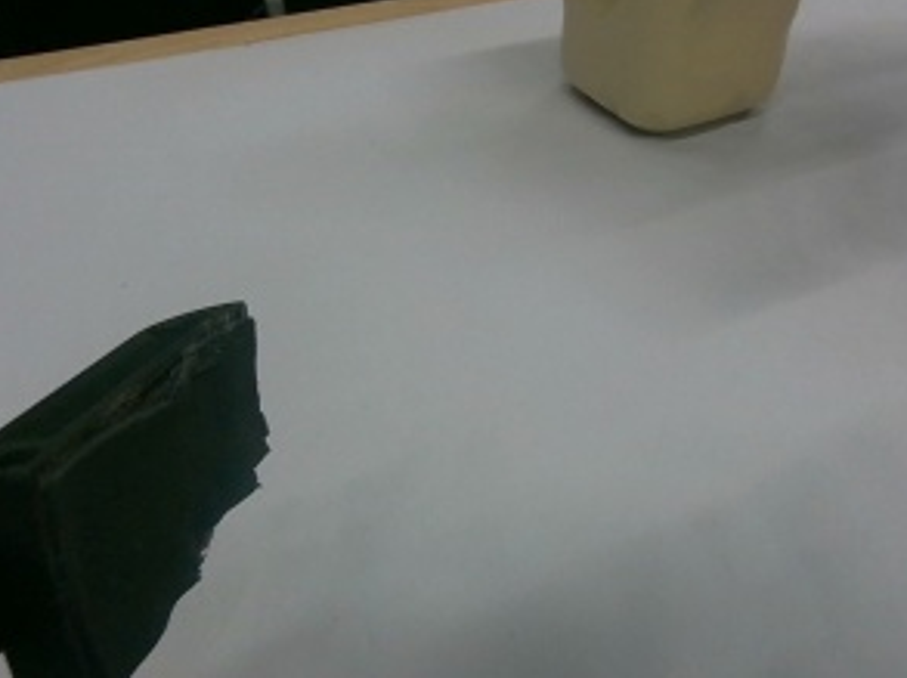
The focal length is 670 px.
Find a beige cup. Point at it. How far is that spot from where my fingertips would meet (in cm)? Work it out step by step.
Where the fingertips would meet: at (587, 345), depth ≈ 11.2 cm
Beige cup: at (679, 1), depth ≈ 24.9 cm
Forward = object depth − fingertip depth = 24.9 − 11.2 = 13.7 cm
Right of the fingertips ≈ 4.8 cm
Down from the fingertips ≈ -12.0 cm
Straight-line distance = √(forward² + right² + down²) = √(13.7² + 4.8² + (-12.0)²) = 18.8 cm
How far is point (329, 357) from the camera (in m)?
0.198
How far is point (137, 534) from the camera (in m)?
0.065
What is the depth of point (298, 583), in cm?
14.8
